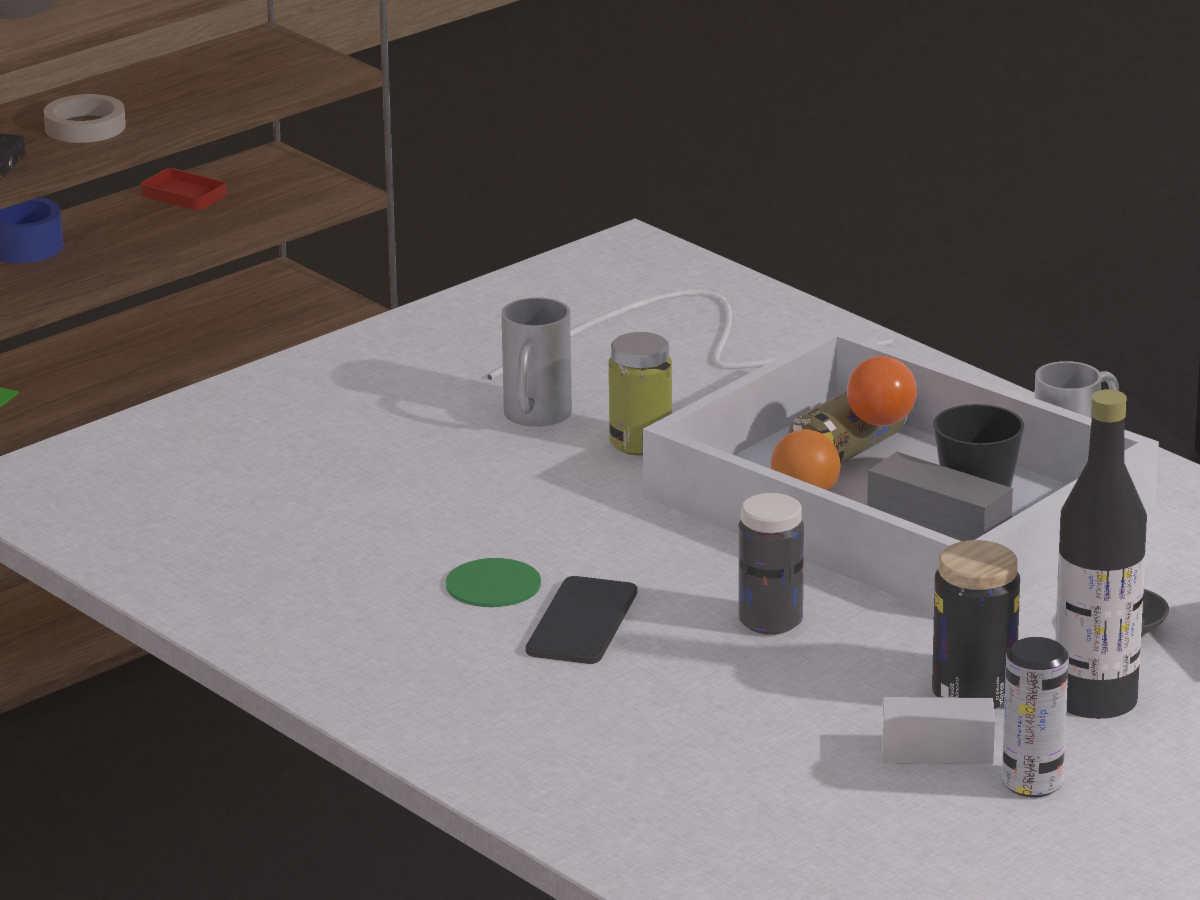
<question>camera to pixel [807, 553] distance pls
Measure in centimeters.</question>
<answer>~409 cm.</answer>
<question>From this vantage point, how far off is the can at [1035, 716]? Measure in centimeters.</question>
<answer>~366 cm.</answer>
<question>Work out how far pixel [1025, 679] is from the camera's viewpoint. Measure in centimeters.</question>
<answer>~365 cm.</answer>
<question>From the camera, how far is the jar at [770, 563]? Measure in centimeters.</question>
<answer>~392 cm.</answer>
